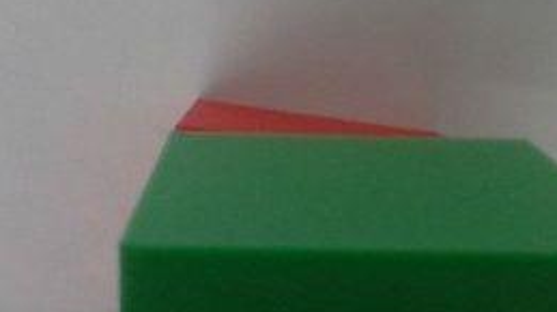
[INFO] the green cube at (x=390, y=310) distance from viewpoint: 10.5 cm
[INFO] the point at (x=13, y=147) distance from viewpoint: 19.5 cm
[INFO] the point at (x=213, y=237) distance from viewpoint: 10.7 cm
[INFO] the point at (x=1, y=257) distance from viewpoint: 19.7 cm
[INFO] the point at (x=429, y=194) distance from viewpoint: 13.2 cm
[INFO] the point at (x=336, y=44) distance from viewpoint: 19.6 cm
